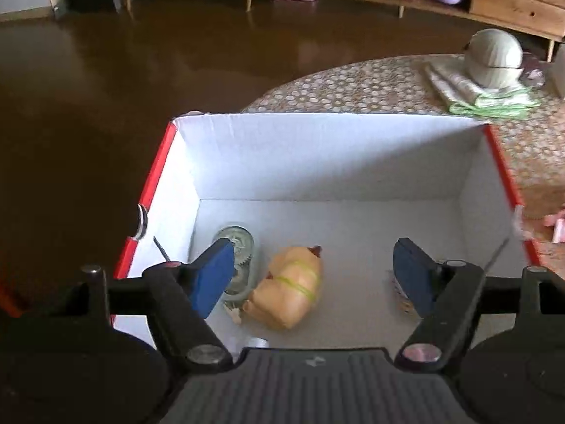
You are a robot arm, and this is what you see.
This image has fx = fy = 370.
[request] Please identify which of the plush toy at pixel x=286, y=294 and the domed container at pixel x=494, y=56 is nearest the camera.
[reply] plush toy
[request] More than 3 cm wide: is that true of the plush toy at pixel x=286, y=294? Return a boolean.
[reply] True
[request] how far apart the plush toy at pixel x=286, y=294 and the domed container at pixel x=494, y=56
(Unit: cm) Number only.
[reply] 40
